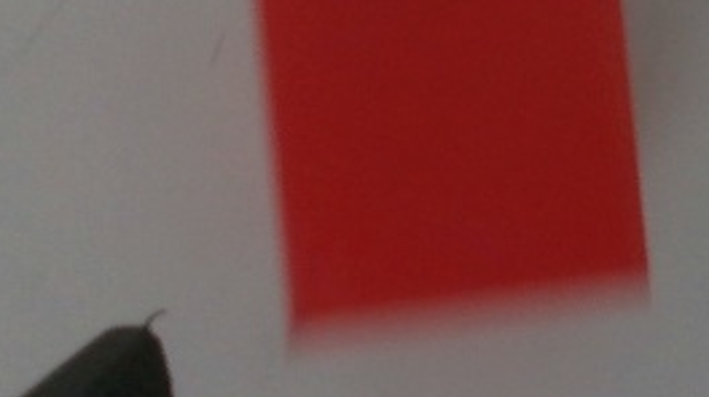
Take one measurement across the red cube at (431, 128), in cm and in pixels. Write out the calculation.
Physical span ≈ 4.8 cm
Edges: (271, 145), (632, 107)
Span in pixels = √((632 - 271)² + (145 - 107)²) = 363 px
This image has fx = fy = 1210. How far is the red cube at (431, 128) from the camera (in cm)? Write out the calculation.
Depth = focal length × physical span / span in pixels = 1210 × 4.8 / 363 = 16.0 cm
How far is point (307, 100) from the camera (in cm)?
16.1
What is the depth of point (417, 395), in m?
0.214
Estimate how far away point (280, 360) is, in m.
0.213
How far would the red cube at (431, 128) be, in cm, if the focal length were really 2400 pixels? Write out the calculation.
Depth = focal length × physical span / span in pixels = 2400 × 4.8 / 363 = 31.7 cm
